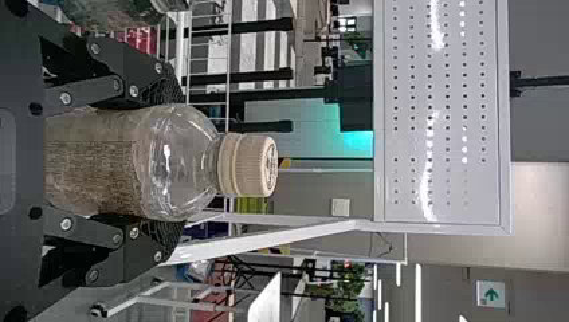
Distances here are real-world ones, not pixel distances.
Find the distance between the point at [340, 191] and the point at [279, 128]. 0.7 meters.
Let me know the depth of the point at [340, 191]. 2.0 meters.
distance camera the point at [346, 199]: 2.0 meters.
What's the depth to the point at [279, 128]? 1.7 meters.
